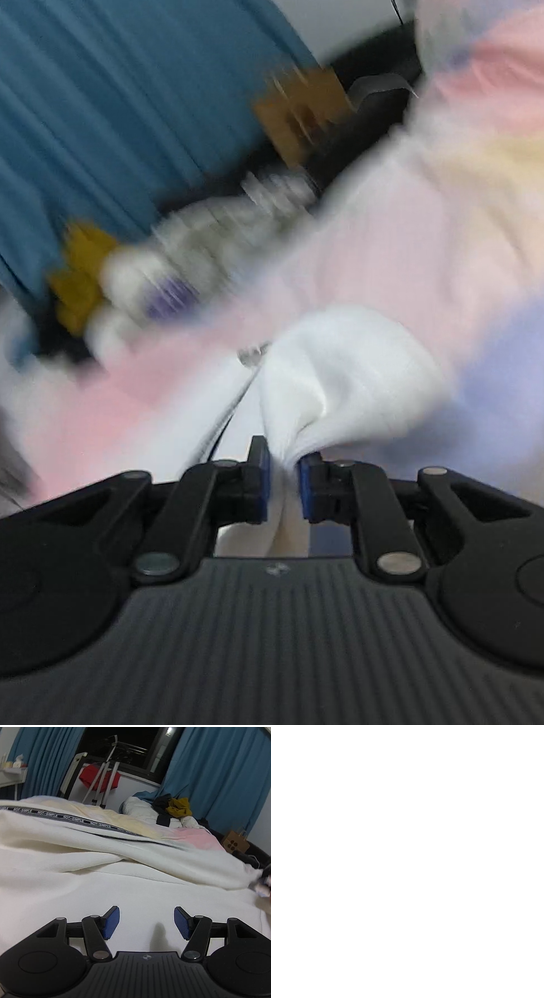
How far back from the lens is the spot at pixel (91, 781) in meters? 1.36 m
Straight-line distance, the brown paper bag at (235, 843) to the spot at pixel (254, 799) in meters? 0.78 m
need distance the spot at pixel (37, 798) to the spot at pixel (256, 760)
Use meters. 2.42 m
How much larger is the depth of the spot at pixel (253, 809) than that of the spot at pixel (37, 798) in meters? 1.11 m
How far is the spot at pixel (267, 853) located from the spot at pixel (253, 809) in meters? 0.64 m
What distance is the brown paper bag at (235, 843) from the camera at in meters? 1.57 m
